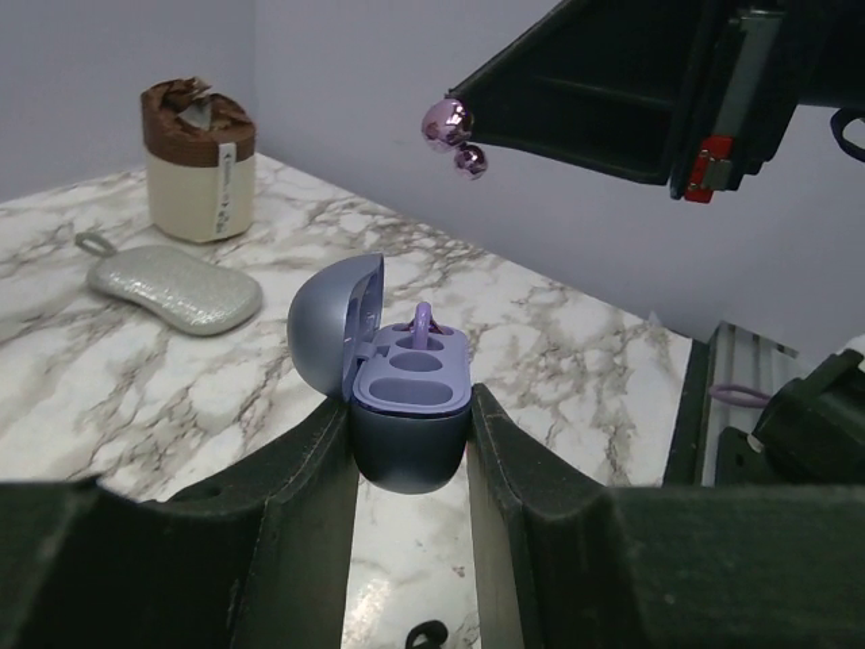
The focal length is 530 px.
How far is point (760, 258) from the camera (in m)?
0.596
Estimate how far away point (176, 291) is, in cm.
46.9
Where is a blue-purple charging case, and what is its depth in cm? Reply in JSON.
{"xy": [410, 395], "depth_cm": 12.1}
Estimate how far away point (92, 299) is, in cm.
46.6
